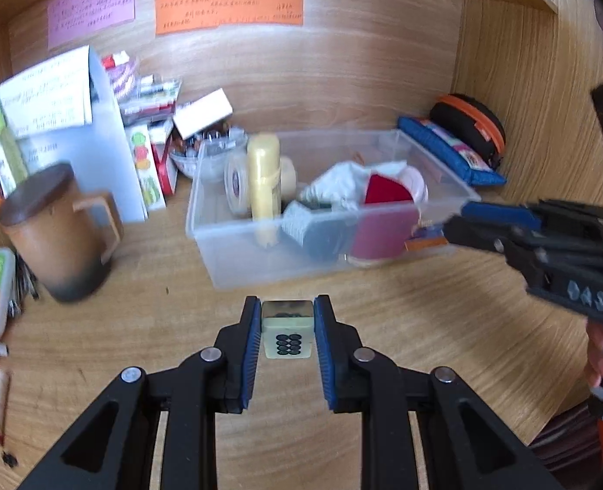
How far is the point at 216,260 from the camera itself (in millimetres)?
194

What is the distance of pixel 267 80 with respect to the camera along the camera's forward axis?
0.340 meters

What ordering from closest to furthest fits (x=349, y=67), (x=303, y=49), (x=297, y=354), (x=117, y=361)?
(x=297, y=354)
(x=117, y=361)
(x=303, y=49)
(x=349, y=67)

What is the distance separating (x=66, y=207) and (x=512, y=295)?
1.443 feet

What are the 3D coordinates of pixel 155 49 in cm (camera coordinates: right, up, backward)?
(-19.7, 26.9, -25.2)

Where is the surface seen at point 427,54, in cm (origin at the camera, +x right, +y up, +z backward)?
(23.8, 34.7, -35.8)

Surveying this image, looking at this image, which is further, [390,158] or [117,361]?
[390,158]

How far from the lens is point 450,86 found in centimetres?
41.2

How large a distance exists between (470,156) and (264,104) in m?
0.327

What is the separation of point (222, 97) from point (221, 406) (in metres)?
0.320

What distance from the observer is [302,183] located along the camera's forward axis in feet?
1.123

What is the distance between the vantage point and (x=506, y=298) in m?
0.224

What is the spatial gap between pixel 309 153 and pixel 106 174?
24.8 centimetres

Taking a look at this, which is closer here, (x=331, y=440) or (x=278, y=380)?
(x=331, y=440)

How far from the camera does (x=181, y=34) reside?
25.1cm

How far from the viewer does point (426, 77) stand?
0.392 metres

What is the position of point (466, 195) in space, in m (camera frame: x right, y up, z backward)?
(0.164, 0.048, -0.225)

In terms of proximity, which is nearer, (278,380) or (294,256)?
(278,380)

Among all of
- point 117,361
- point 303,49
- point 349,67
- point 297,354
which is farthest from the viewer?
point 349,67

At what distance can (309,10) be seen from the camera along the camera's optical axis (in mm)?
276

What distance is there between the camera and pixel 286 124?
1.303 ft

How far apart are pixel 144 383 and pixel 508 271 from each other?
35.4 cm

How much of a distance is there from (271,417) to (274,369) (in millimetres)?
36
